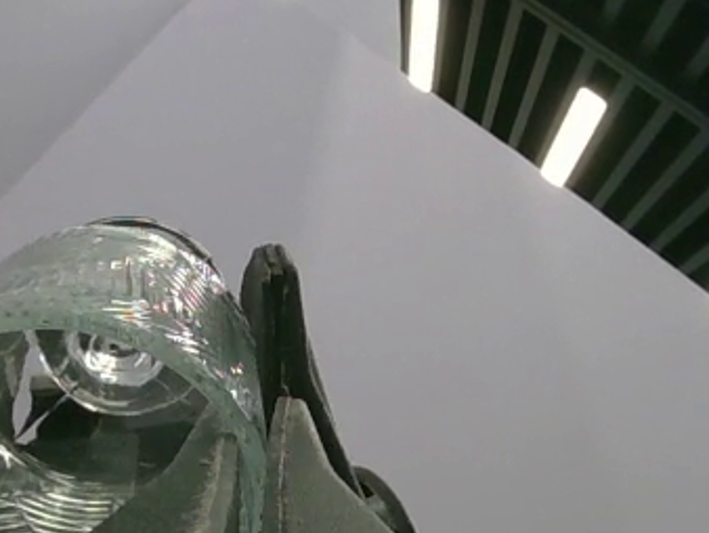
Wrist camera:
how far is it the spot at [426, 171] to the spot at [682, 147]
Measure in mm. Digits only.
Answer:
2384
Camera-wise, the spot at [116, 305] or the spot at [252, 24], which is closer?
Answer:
spot at [116, 305]
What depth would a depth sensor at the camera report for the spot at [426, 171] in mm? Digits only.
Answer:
949
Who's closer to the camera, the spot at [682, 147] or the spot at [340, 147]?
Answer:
spot at [340, 147]
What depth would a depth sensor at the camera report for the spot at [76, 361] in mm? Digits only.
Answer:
175
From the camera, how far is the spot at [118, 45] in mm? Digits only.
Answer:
989
